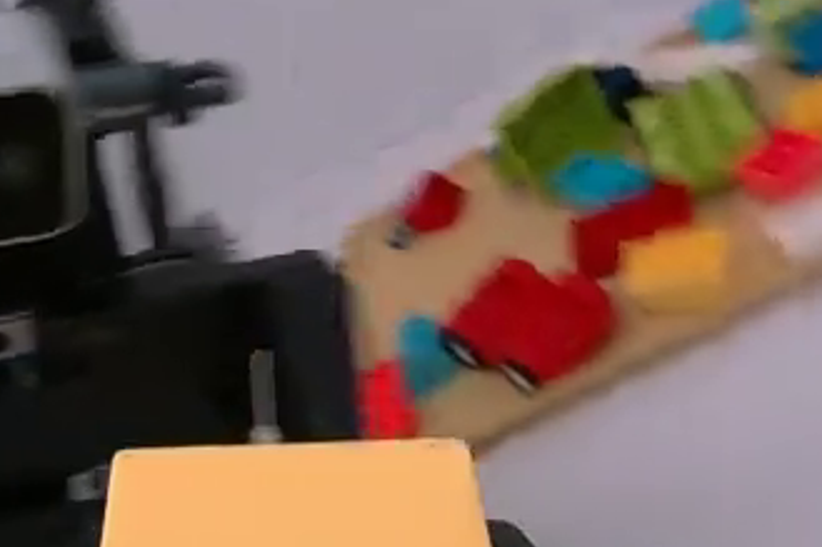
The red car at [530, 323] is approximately 64 mm in width.
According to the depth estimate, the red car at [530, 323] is 493 mm from the camera.
